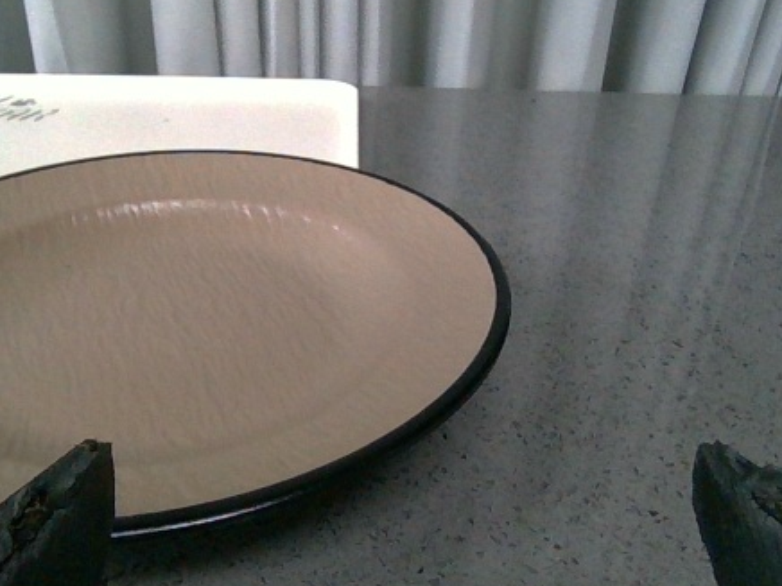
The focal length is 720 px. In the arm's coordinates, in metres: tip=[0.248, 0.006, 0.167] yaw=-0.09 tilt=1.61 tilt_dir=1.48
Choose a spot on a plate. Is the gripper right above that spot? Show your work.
Plate: at (117, 321)
Where the gripper would land: below the image
Gap right in the image ≈ -0.088 m
Gap up in the image ≈ 0.150 m
Image right, in the arm's axes = (cos(yaw), sin(yaw)) = (cos(-0.09), sin(-0.09)) = (0.996, -0.090)
Image up, in the arm's axes = (-sin(yaw), cos(yaw)) = (0.090, 0.996)
Move = gap right * image right + gap up * image up = -0.088 * (0.996, -0.090) + 0.150 * (0.090, 0.996) = (-0.074, 0.157) m
New position = tip + move = (0.248, 0.006) + (-0.074, 0.157) = (0.174, 0.163) m
Length of the move = sqrt((-0.074)^2 + 0.157^2) = 0.174 m
Lined up (within 0.02 m)? 0.174 >= 0.02, so no
